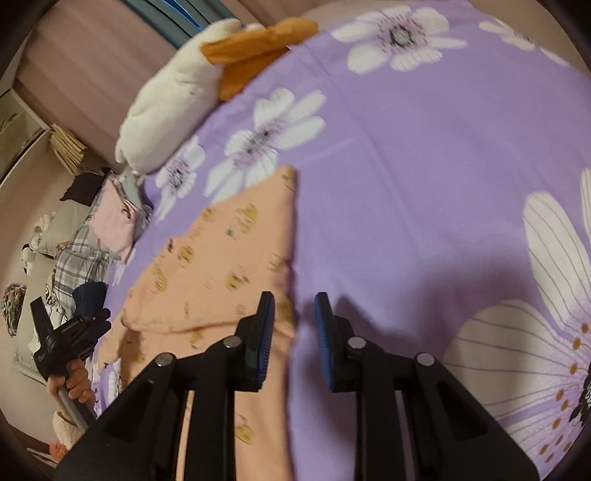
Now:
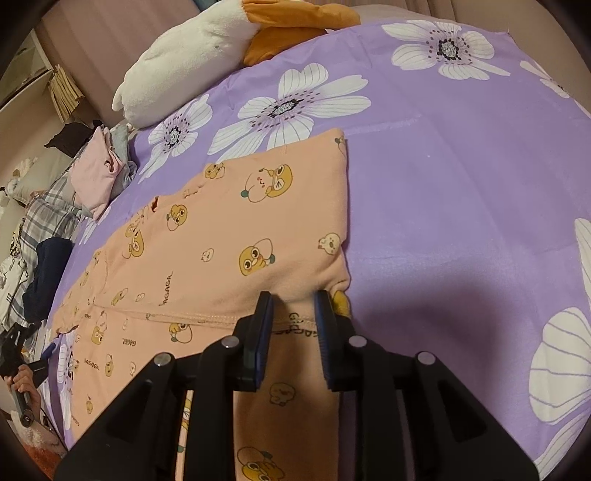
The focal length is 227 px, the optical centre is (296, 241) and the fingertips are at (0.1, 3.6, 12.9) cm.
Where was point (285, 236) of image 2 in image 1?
[253, 264]
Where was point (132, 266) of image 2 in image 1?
[159, 299]
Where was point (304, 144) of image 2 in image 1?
[265, 182]
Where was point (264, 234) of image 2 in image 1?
[241, 262]
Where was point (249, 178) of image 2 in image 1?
[231, 218]
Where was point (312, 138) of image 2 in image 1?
[272, 175]
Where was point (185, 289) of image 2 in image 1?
[199, 312]
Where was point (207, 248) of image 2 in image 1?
[209, 278]
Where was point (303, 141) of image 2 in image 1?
[267, 177]
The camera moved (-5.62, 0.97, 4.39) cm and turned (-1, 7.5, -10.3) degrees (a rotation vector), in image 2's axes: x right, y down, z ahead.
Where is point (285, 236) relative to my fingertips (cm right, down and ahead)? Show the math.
Same point in image 1: (253, 264)
Lens distortion: small
Without the rotation = (253, 264) rotated by (1, -7.5, 10.3) degrees = (218, 250)
Disparity in x = 218 - 285 = -67 px
Pixels from centre = 218 - 296 = -78 px
Depth = (focal length · move right - pixels from centre · move ahead) / disparity = (227 · (-5.62) - (-78) · 4.39) / (-67) = (-1275.74 - (-342.42)) / (-67) = -933.32 / (-67) = 13.9 cm
Right of the camera = (x - centre x) · depth / focal length = (285 - 296) · 13.9 / 227 = -0.7 cm
Down from the camera = (y - centre y) · depth / focal length = (236 - 241) · 13.9 / 227 = -0.3 cm
Offset = (right, down, depth) - fingertips = (-0.7, -0.3, 13.9) - (0.1, 3.6, 12.9) = (-0.8, -3.9, 1.0) cm
Is that point where the fingertips would close? no
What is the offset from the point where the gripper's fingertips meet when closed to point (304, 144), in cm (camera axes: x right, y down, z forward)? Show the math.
Same point in image 1: (265, 182)
Lens distortion: small
Without the rotation = (265, 182) rotated by (1, -7.5, 10.3) degrees = (246, 169)
Disparity in x = 246 - 304 = -58 px
Pixels from centre = 246 - 296 = -50 px
Depth = (focal length · move right - pixels from centre · move ahead) / disparity = (227 · (-5.62) - (-50) · 4.39) / (-58) = (-1275.74 - (-219.5)) / (-58) = -1056.24 / (-58) = 18.2 cm
Right of the camera ≈ 0.7 cm
Down from the camera ≈ -8.4 cm
Offset = (right, down, depth) - fingertips = (0.7, -8.4, 18.2) - (0.1, 3.6, 12.9) = (0.6, -12.0, 5.3) cm
Is that point where the fingertips would close? no
